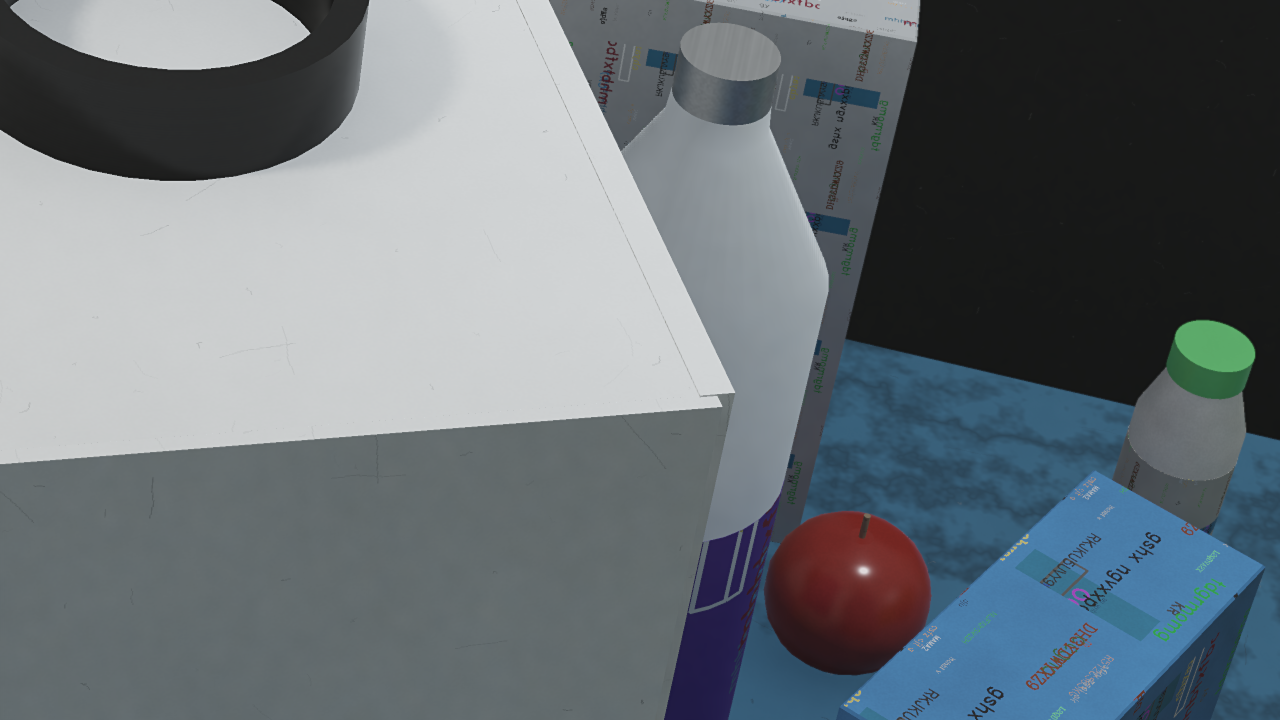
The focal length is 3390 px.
Question: Tell me the distance between the point at (834, 280) and the point at (842, 620). In metres, please. Just the number.
Answer: 0.12

Question: I wonder if the point at (797, 524) is further away from the camera than the point at (788, 321). (Y/N)
Answer: Y

Question: Tell me the distance from the viewpoint to the point at (1035, 717). In metres, please. Just the number.
Answer: 0.97

Question: From this vantage point, how far off is the point at (834, 280)? In metres, please. Just the number.
Answer: 1.22

